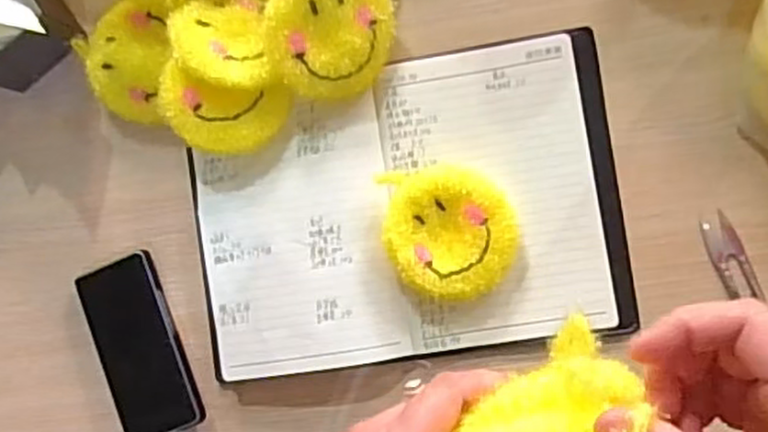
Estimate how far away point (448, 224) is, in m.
0.589
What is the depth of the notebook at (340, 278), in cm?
62.7
